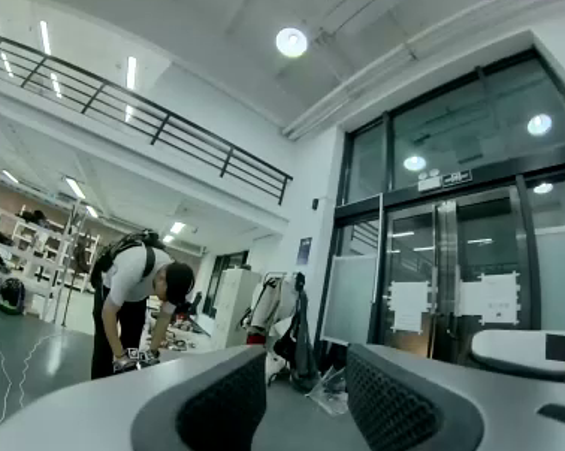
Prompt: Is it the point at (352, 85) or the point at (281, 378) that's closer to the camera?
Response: The point at (281, 378)

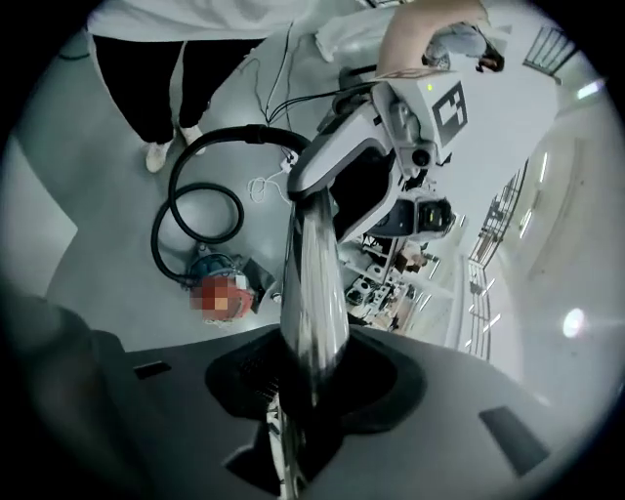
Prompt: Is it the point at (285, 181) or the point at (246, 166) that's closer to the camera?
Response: The point at (246, 166)

